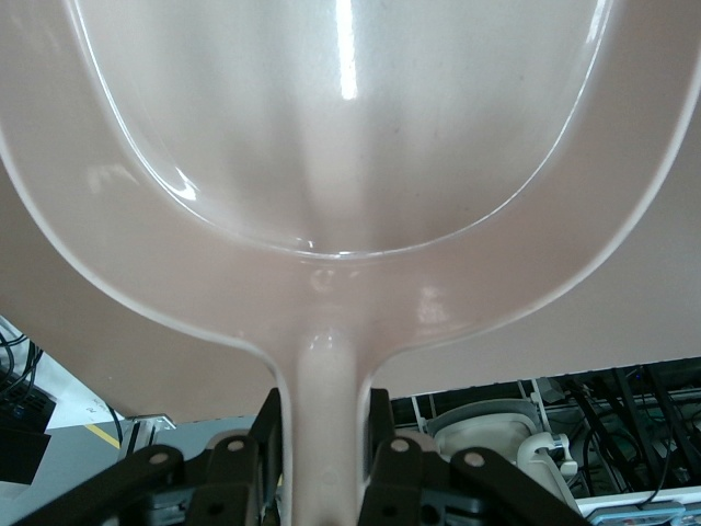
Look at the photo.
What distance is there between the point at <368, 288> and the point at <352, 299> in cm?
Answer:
0.9cm
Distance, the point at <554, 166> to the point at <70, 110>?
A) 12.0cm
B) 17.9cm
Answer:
B)
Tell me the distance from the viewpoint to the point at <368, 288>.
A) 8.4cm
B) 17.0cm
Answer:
B)
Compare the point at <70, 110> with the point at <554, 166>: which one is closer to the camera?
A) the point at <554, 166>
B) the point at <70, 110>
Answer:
B)
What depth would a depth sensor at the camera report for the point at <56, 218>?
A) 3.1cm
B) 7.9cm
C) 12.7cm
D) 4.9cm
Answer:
C)
